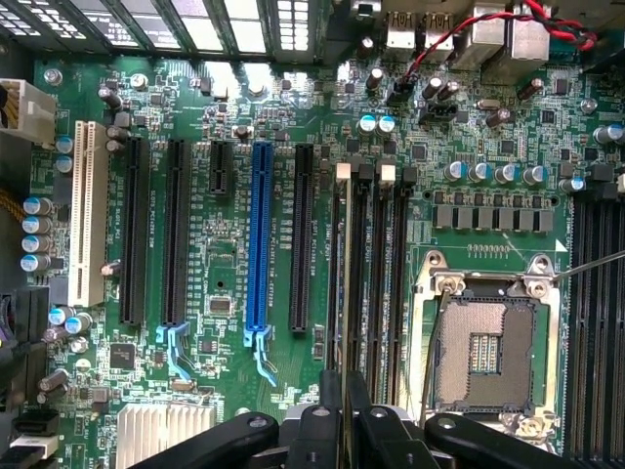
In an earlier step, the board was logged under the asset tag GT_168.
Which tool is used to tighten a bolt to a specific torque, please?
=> A torque wrench
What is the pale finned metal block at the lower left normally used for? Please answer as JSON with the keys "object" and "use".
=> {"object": "heatsink", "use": "drawing heat away from a chip"}
Length of the straight line joining the open CPU socket @ column 484, row 342 and the spot at column 137, row 397? [inches]
=> ~7.0 in.
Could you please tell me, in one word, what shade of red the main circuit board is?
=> Green
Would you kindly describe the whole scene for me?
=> A green computer motherboard sits inside a metal case, with several long expansion and memory slots, a CPU socket on the right and a pale heatsink at the lower left. Twisted red and black wires run across the top right. Black gripper fingers reach in from the bottom of the view.
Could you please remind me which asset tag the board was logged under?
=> The board was logged under the asset tag GT_168.
